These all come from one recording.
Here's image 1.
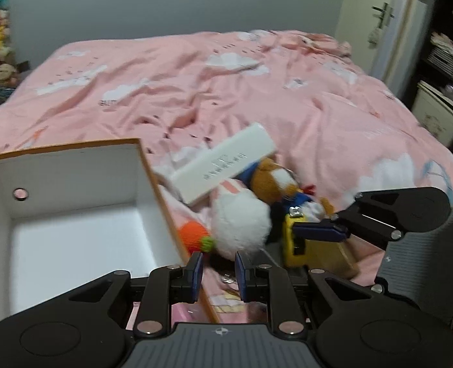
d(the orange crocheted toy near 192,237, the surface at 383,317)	24.1 cm
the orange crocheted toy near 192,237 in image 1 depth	27.6 cm
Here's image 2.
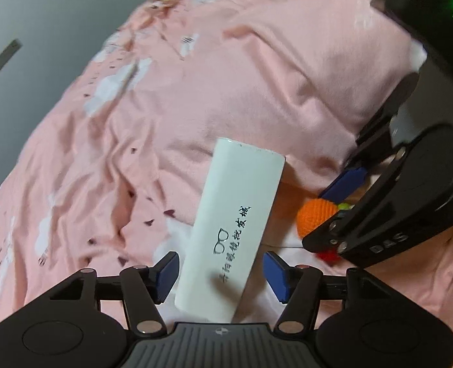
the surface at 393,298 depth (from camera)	6.0 cm
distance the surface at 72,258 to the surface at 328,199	30.2 cm
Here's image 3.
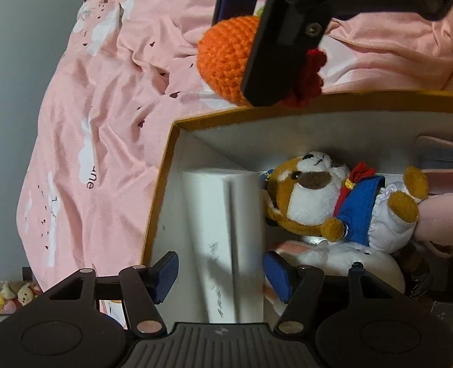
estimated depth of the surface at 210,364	4.3 cm
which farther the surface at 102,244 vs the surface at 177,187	the surface at 102,244
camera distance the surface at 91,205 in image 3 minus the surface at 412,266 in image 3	20.3 cm
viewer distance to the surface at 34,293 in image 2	24.0 cm
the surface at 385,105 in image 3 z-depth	9.2 cm
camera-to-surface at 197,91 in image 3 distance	21.8 cm
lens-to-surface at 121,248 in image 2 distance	23.4 cm
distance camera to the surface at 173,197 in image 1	32.0 cm
